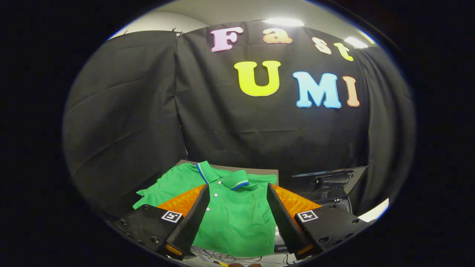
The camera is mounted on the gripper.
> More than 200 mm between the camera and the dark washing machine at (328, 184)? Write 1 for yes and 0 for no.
1
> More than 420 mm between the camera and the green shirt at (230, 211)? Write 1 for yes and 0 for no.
0
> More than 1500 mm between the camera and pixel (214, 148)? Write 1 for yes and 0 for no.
0
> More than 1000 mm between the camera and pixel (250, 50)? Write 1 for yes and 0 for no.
0
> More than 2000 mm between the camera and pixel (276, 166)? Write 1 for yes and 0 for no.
0
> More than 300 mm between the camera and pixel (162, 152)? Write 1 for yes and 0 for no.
1
